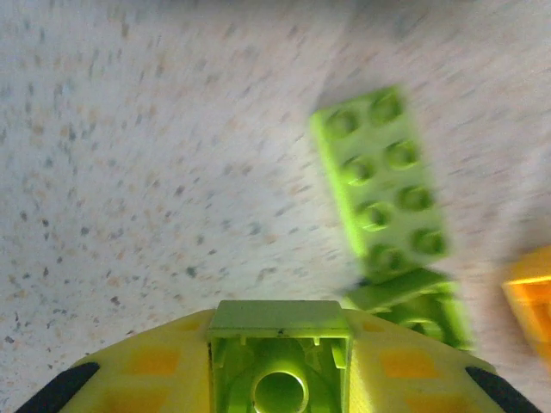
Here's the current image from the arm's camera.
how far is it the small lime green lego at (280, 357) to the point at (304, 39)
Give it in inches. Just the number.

4.1

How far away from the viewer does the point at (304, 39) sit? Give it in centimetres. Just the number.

11.9

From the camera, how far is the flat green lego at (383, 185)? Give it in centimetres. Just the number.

11.2

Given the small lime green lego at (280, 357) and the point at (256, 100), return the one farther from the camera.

point at (256, 100)

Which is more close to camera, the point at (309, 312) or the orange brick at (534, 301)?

point at (309, 312)

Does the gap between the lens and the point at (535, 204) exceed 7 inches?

no

